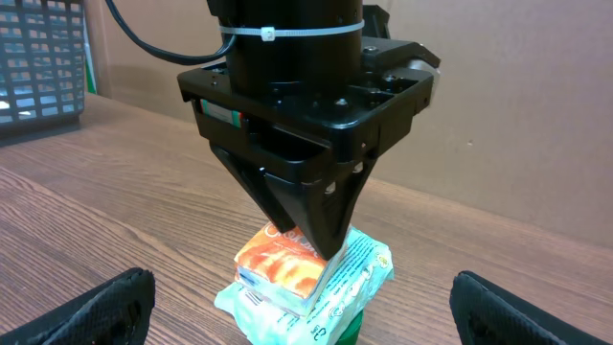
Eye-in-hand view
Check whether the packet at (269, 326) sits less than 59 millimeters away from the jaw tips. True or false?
false
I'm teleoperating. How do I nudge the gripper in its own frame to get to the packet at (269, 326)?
21 millimeters left / 90 millimeters down / 58 millimeters forward
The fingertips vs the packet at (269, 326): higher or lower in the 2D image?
higher
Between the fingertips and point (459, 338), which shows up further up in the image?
the fingertips
